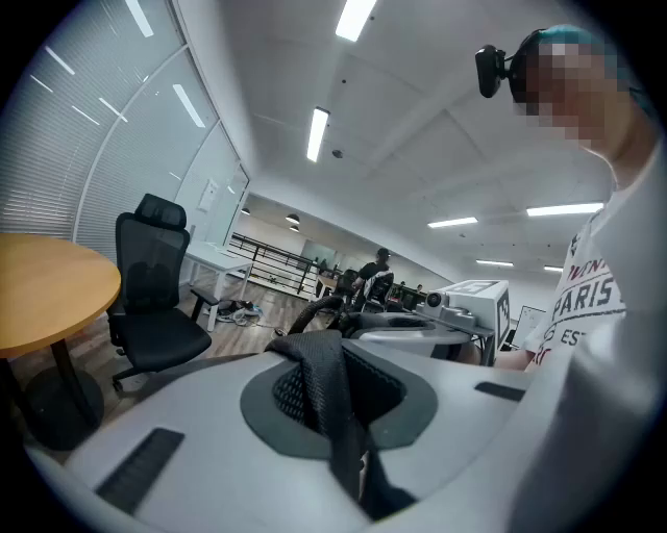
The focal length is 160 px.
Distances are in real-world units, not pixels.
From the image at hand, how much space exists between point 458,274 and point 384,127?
208.32 inches

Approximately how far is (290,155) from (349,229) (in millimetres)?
2205

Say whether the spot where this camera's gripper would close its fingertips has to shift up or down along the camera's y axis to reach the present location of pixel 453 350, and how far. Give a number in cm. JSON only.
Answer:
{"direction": "down", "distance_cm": 2.4}

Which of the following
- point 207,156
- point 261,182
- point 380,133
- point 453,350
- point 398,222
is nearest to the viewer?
point 453,350

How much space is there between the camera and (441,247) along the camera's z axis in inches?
175.27

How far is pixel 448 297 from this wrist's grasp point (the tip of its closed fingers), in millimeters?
142

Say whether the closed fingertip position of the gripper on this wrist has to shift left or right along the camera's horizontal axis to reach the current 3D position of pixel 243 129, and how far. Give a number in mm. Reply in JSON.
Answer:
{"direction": "left", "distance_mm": 1407}

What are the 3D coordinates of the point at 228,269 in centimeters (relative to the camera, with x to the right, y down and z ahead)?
(-100.6, 4.7, 134.6)

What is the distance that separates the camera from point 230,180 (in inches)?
89.64

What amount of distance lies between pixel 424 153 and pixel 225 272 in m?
3.50

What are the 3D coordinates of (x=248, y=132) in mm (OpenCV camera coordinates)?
(-1415, -2194, 1967)

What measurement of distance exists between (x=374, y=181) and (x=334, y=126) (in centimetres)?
160.9

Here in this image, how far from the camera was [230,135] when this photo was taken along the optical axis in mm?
1596

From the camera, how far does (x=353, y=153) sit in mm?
2848

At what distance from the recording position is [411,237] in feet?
13.87

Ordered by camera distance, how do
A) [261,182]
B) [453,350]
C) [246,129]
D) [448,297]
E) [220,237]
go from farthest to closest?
[261,182], [220,237], [246,129], [448,297], [453,350]

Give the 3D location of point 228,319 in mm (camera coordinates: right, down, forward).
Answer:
(-1349, 709, 1745)

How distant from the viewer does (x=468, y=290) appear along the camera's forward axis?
0.515ft

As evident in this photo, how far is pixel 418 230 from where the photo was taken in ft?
13.86

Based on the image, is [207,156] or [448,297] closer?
[448,297]

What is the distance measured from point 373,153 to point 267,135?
83.20 inches

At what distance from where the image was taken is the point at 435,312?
0.546 ft

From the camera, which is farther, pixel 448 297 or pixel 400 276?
pixel 400 276

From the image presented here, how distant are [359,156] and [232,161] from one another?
2.40 meters

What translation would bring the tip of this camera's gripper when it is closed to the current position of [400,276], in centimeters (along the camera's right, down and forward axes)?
(202.4, 31.8, 443.3)

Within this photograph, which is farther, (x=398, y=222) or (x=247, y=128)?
(x=398, y=222)

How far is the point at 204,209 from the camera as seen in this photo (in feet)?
6.14
